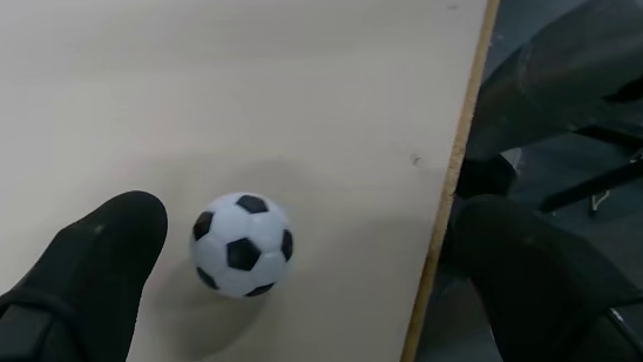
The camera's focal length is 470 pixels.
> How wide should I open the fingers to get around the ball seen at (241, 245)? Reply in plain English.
I'd estimate 0.023 meters.
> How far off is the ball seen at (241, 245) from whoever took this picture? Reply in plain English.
Estimated at 0.101 meters.
